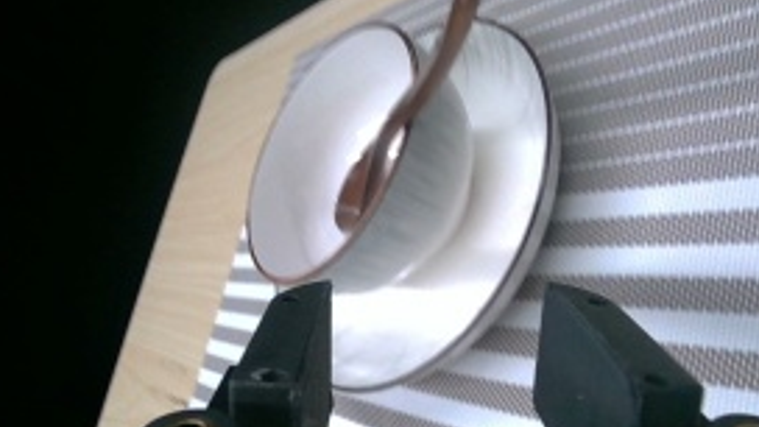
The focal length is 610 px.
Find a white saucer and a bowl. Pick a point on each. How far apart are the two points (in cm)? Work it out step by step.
White saucer: at (411, 322), depth ~ 27.9 cm
Bowl: at (350, 87), depth ~ 27.9 cm
Offset in the image plane ~ 11.2 cm
Depth offset = 27.9 - 27.9 = 0.0 cm
Distance = sqrt(offset in the image plane**2 + depth offset**2) = sqrt(11.2**2 + 0.0**2) = 11.2 cm
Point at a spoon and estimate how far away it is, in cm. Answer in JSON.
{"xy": [403, 113], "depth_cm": 20.1}
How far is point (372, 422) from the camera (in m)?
0.294
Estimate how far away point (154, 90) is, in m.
1.201
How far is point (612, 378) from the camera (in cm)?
7.7
